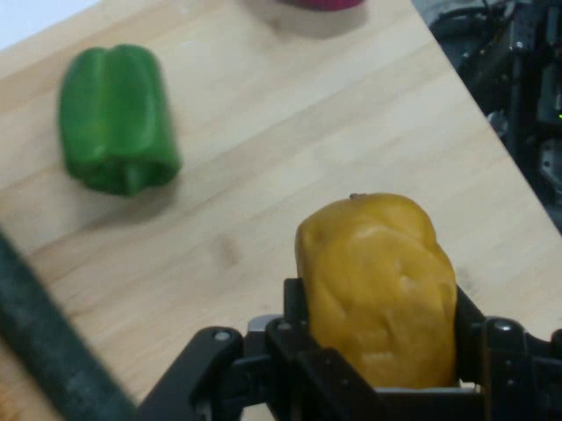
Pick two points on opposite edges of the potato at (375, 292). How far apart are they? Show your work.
True size ≈ 4.3 cm
Edge pixels: (306, 298), (455, 286)
Size in the image = √((455 − 306)² + (298 − 286)²) = 149 px
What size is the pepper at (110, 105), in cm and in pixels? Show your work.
True size ≈ 9.1 cm
Edge pixels: (98, 47), (129, 196)
Size in the image = √((129 − 98)² + (196 − 47)²) = 152 px
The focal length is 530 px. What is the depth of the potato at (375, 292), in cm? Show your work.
Distance from the camera = focal length × true size ÷ size in the image = 530 × 4.3 ÷ 149 = 15.3 cm
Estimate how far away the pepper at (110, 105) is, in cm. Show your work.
Distance from the camera = focal length × true size ÷ size in the image = 530 × 9.1 ÷ 152 = 31.7 cm
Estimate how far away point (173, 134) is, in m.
0.326
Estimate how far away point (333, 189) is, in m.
0.358
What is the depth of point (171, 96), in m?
0.367
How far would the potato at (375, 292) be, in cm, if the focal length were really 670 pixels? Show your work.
Distance from the camera = focal length × true size ÷ size in the image = 670 × 4.3 ÷ 149 = 19.3 cm
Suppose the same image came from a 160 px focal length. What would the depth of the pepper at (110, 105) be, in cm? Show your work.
Distance from the camera = focal length × true size ÷ size in the image = 160 × 9.1 ÷ 152 = 9.6 cm
